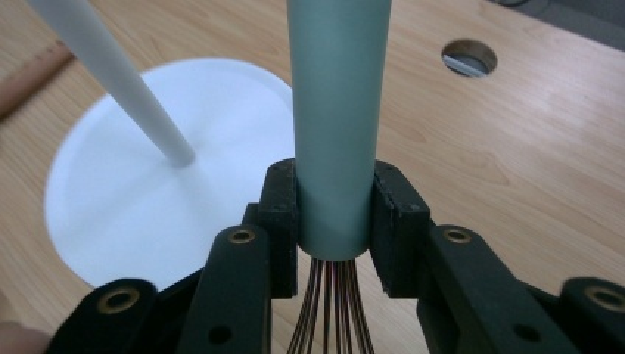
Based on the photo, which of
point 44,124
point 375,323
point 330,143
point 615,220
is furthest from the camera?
point 44,124

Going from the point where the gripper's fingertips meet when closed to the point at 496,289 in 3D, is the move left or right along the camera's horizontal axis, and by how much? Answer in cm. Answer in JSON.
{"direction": "right", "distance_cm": 2.4}

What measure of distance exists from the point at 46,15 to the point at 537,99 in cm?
32.9

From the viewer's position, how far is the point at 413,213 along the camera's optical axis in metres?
0.075

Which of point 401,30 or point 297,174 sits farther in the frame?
point 401,30

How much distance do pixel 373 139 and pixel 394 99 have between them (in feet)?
0.678

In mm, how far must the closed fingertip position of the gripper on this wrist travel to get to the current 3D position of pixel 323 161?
32

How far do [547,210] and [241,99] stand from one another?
0.246 meters

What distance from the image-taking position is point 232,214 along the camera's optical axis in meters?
0.223

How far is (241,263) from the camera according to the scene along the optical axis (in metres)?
0.063

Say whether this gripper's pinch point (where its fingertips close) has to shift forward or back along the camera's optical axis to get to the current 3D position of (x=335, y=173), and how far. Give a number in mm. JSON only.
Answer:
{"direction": "back", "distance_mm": 29}

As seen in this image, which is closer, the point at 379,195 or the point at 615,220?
the point at 379,195

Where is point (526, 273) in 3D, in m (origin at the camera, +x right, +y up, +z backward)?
(0.139, -0.063, -0.205)

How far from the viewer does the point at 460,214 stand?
226 mm

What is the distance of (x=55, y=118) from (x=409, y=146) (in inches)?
12.21

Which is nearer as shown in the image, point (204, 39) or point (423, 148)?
point (423, 148)

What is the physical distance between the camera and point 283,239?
3.03 inches

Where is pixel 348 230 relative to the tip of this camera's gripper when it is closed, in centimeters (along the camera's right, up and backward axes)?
(0.2, -0.9, 2.2)

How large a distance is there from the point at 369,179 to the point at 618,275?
22.1cm

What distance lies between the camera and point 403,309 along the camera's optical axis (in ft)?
0.655

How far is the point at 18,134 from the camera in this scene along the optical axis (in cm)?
27.9

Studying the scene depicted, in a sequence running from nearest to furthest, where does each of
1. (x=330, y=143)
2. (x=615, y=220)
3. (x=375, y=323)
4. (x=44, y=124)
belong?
(x=330, y=143), (x=375, y=323), (x=615, y=220), (x=44, y=124)

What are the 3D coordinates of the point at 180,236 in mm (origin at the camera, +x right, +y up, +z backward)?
(-89, -41, -218)

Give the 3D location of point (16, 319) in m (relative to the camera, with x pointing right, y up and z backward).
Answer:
(-0.192, -0.093, -0.208)

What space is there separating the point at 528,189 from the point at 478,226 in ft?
0.165

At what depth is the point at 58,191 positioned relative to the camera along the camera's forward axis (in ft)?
0.780

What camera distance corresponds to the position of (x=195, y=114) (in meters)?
0.264
